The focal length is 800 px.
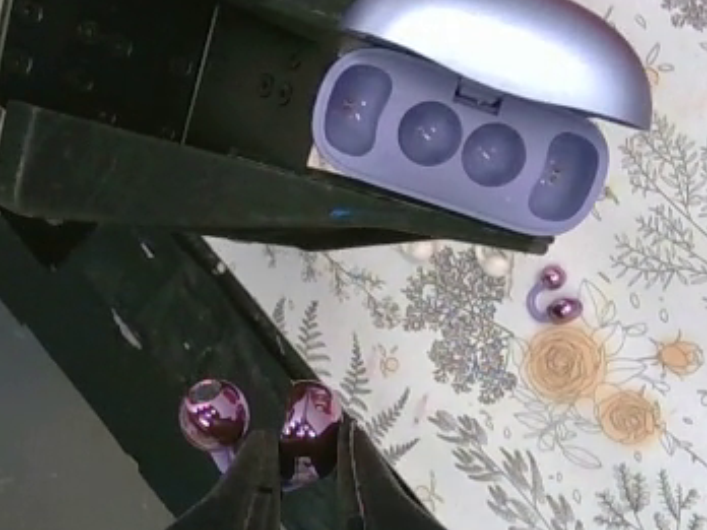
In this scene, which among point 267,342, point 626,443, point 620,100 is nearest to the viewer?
point 620,100

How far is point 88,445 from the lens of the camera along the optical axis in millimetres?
502

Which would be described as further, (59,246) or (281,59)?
(59,246)

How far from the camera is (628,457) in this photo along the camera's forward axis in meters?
0.403

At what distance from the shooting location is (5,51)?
0.522 ft

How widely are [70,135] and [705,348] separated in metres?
0.334

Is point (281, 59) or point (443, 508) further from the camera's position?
point (443, 508)

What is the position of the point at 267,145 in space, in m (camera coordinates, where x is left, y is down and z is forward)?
(0.024, -0.032, 0.222)

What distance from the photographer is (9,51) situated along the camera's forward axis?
0.160m

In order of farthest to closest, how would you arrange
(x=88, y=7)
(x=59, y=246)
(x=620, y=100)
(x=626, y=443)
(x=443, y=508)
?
(x=59, y=246), (x=443, y=508), (x=626, y=443), (x=88, y=7), (x=620, y=100)

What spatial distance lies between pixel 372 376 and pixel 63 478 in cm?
22.6

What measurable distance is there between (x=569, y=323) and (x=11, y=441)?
370mm

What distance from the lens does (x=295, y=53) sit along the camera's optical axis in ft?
0.717

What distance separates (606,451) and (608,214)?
0.395ft

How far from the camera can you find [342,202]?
18.1 centimetres

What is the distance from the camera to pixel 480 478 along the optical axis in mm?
425

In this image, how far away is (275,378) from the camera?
0.465m

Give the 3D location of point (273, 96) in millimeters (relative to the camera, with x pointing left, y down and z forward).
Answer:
(22, -45, 220)

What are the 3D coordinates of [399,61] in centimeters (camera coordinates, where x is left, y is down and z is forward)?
(-0.9, -4.1, 16.8)

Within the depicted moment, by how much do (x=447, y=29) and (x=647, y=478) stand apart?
0.322 metres

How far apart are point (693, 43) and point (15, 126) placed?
0.343m

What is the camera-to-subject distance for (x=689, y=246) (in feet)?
1.303

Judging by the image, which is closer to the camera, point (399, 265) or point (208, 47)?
point (208, 47)
